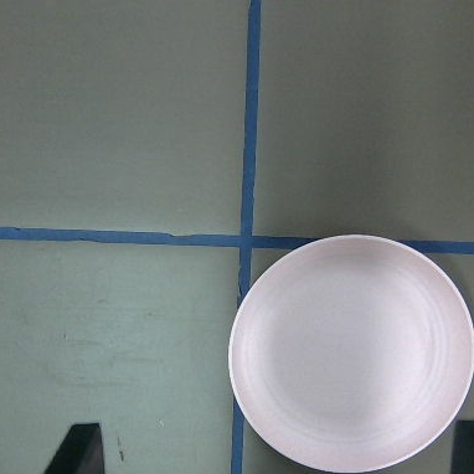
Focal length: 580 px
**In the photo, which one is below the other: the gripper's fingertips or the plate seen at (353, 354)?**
The gripper's fingertips appear below the plate seen at (353, 354) in the photo.

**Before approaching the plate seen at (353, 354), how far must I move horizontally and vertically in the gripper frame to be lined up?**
Go 0.081 metres to the right and 0.078 metres down.

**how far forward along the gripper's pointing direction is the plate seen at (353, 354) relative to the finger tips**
Estimated 0.324 metres.

